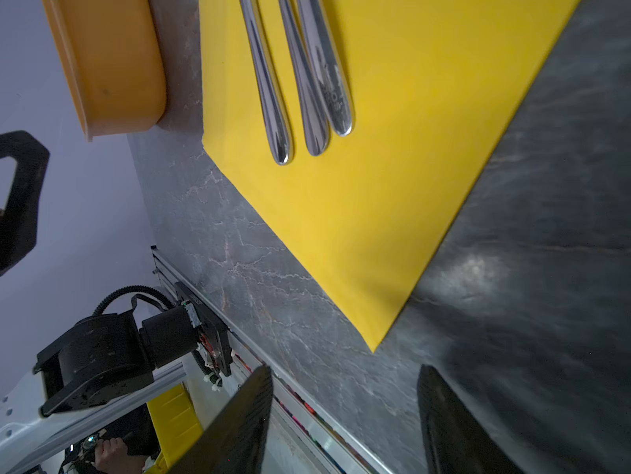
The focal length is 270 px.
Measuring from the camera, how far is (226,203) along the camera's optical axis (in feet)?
0.743

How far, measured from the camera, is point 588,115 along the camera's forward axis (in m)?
0.051

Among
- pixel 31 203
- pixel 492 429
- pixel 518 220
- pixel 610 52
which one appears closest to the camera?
pixel 610 52

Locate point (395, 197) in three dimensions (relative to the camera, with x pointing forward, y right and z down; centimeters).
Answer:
(9.5, 3.0, -1.4)

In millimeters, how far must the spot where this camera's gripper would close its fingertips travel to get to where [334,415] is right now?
98

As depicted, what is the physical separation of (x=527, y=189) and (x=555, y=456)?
0.075 meters

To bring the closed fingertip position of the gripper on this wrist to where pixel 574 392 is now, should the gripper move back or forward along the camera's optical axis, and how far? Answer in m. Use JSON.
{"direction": "back", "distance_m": 0.030}

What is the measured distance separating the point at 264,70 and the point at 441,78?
0.302 feet

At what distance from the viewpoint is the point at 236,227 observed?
22.2cm

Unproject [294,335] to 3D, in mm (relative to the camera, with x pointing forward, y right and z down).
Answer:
(190, -14, 64)

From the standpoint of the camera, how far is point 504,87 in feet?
0.199

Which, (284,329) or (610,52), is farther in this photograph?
(284,329)

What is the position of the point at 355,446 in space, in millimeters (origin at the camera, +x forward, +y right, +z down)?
(163, 25, 118)

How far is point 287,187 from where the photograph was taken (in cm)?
14.8

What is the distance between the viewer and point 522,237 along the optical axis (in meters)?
0.066

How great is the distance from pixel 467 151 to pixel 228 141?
16.4 cm

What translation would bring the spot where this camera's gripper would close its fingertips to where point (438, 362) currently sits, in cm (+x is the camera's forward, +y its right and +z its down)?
(0.3, 3.8, -0.2)

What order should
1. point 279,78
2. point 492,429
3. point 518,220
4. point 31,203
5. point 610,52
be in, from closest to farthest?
point 610,52 < point 518,220 < point 492,429 < point 279,78 < point 31,203

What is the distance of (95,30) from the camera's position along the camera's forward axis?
223 mm

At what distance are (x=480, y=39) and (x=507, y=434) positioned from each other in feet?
0.372

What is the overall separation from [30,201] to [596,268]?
258 millimetres

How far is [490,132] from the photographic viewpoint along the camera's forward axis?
2.58 inches

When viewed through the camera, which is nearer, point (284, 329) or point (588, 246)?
point (588, 246)

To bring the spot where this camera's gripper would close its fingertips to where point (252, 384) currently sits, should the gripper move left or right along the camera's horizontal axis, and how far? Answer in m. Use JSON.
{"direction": "left", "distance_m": 0.029}

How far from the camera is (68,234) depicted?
57.5 cm

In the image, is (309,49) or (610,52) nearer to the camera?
(610,52)

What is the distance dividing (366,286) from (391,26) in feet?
0.301
